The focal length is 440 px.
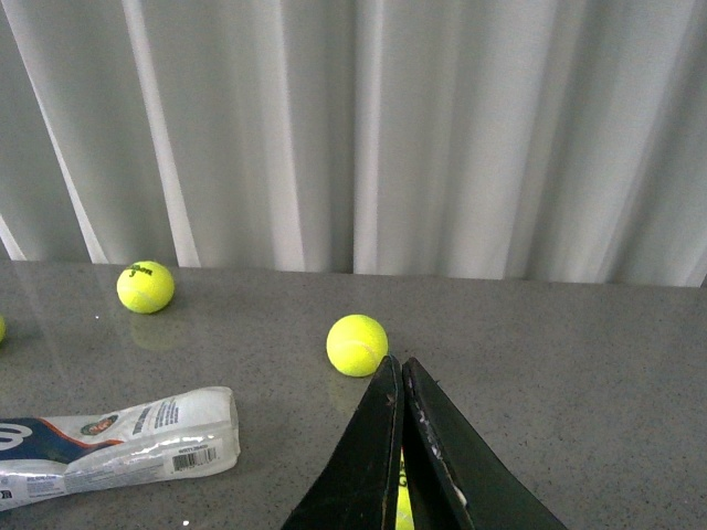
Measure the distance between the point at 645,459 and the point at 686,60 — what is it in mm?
463

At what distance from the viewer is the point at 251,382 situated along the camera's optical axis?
1.589 feet

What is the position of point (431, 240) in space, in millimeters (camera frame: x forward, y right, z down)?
(701, 123, -48)

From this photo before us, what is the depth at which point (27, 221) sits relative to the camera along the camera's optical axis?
69.5 cm

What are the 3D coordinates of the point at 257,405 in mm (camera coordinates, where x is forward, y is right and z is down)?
(455, -100, 141)

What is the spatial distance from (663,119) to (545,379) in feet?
1.241

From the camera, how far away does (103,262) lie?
0.713 metres

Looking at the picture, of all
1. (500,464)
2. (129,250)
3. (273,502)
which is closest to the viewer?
(500,464)

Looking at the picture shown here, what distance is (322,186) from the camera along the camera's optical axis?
25.04 inches

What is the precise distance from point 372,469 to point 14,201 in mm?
816

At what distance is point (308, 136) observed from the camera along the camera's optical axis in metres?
0.587

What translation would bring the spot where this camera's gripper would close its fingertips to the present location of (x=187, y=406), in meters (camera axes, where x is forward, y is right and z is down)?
(0.269, -0.149, 0.093)

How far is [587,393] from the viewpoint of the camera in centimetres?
48.1

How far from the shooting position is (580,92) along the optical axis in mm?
575

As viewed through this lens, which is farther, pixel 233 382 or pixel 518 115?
pixel 518 115

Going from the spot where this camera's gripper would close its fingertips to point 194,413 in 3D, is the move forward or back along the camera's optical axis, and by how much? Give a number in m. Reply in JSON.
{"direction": "forward", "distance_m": 0.264}

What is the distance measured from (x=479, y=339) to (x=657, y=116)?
362 mm

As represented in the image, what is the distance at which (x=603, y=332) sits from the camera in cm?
57.8

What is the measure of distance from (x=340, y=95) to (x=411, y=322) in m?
0.318

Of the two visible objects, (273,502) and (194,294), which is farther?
(194,294)

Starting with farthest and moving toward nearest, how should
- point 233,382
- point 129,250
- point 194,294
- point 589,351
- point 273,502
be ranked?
point 129,250 → point 194,294 → point 589,351 → point 233,382 → point 273,502

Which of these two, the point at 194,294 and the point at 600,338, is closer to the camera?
the point at 600,338

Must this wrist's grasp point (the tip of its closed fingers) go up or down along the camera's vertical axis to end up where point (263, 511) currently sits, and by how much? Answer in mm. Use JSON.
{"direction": "down", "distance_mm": 174}

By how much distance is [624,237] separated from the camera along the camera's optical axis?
2.226ft

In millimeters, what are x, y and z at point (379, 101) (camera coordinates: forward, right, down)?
(545, 31, -211)

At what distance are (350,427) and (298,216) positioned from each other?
1.916 ft

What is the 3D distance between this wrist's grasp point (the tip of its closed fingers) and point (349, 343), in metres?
0.367
